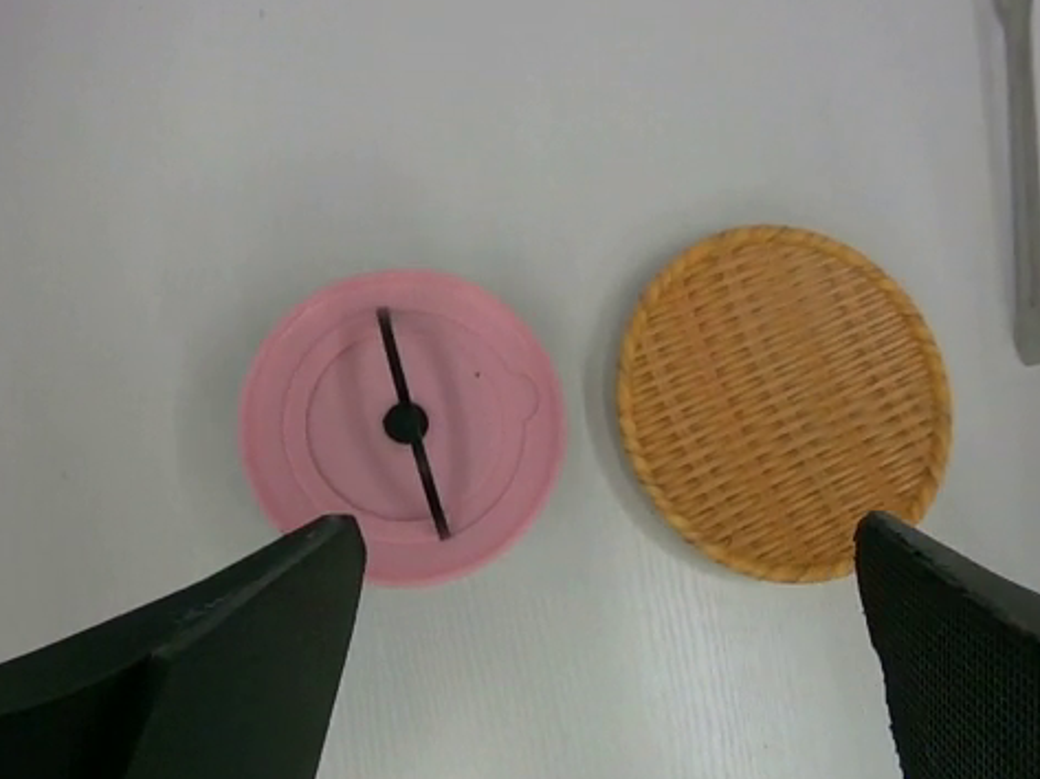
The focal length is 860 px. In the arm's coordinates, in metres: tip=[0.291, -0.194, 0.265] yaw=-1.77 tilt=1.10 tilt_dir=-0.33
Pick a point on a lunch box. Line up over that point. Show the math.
Lunch box: at (405, 425)
Where the gripper would land: (467, 582)
Error right in the picture ~ -0.031 m
Error up in the picture ~ 0.062 m
Picture right, in the arm's axes = (cos(yaw), sin(yaw)) = (cos(-1.77), sin(-1.77)) = (-0.198, -0.980)
Picture up, in the arm's axes = (-sin(yaw), cos(yaw)) = (0.980, -0.198)
Move = error right * picture right + error up * picture up = -0.031 * (-0.198, -0.980) + 0.062 * (0.980, -0.198) = (0.067, 0.018) m
New position = tip + move = (0.291, -0.194) + (0.067, 0.018) = (0.358, -0.176) m
Distance to move = sqrt(0.067**2 + 0.018**2) = 0.069 m
Lined up to begin with (within 0.02 m)? 0.069 >= 0.02, so no
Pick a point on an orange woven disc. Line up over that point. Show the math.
Orange woven disc: at (783, 401)
Where the gripper would land: (467, 582)
Error right in the picture ~ 0.154 m
Error up in the picture ~ 0.090 m
Picture right, in the arm's axes = (cos(yaw), sin(yaw)) = (cos(-1.77), sin(-1.77)) = (-0.198, -0.980)
Picture up, in the arm's axes = (-sin(yaw), cos(yaw)) = (0.980, -0.198)
Move = error right * picture right + error up * picture up = 0.154 * (-0.198, -0.980) + 0.090 * (0.980, -0.198) = (0.058, -0.169) m
New position = tip + move = (0.291, -0.194) + (0.058, -0.169) = (0.349, -0.363) m
Distance to move = sqrt(0.058**2 + (-0.169)**2) = 0.179 m
Lined up to begin with (within 0.02 m)? 0.179 >= 0.02, so no
